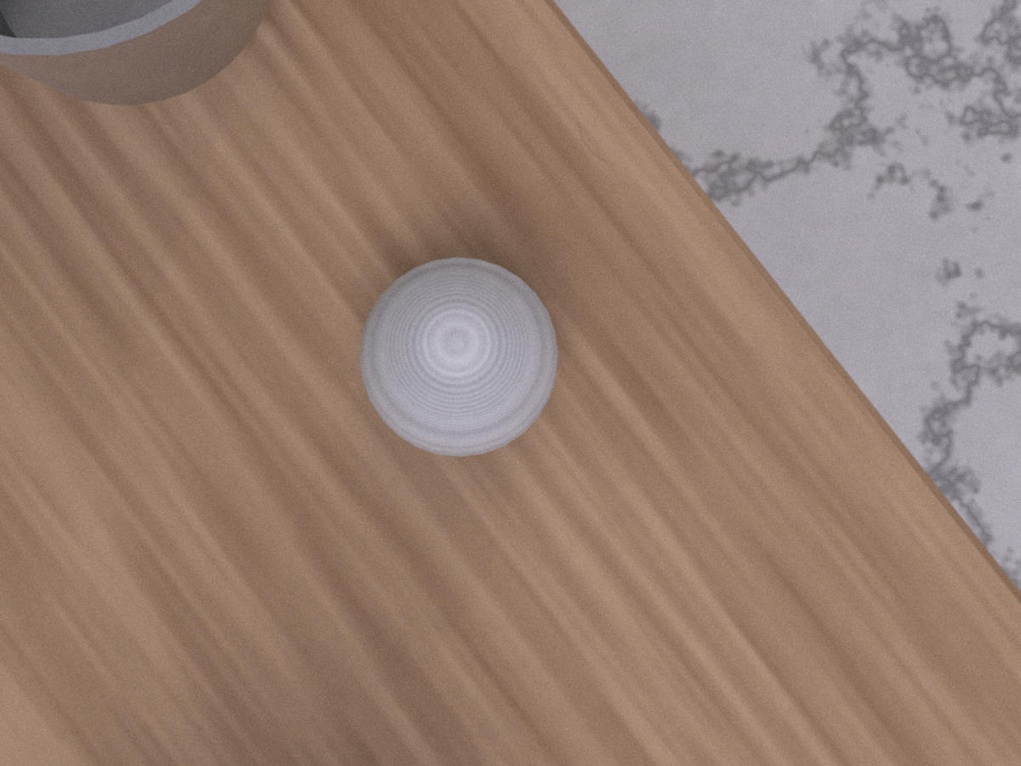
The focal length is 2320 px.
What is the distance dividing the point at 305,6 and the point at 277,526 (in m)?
0.111

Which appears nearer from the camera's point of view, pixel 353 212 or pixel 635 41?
pixel 353 212

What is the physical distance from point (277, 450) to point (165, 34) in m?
0.103

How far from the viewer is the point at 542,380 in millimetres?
456

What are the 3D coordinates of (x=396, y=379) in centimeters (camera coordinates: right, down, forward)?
(-2.2, -0.1, 45.1)

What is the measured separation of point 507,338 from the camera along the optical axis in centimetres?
44.9

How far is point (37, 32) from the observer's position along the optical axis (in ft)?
1.612

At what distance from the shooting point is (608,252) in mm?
489

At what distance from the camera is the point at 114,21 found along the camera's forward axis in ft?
1.613

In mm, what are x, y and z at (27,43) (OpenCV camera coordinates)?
(-84, -59, 405)

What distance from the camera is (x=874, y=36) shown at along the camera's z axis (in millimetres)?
1358

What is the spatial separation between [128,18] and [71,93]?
0.024m

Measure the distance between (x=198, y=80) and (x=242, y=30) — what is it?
0.78 inches

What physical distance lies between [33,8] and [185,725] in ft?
0.506

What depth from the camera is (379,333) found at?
45.4 cm

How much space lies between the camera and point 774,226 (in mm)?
1344

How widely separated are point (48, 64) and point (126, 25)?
2.2 centimetres

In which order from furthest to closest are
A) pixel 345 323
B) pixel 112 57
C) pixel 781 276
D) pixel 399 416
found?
pixel 781 276
pixel 345 323
pixel 399 416
pixel 112 57

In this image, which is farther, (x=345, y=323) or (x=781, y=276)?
(x=781, y=276)

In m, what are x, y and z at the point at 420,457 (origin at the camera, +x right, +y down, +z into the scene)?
(-0.019, 0.015, 0.483)

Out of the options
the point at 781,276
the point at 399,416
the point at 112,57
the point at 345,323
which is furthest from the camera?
the point at 781,276

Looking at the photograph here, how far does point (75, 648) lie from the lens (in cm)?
47.8

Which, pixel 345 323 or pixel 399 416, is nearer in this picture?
pixel 399 416
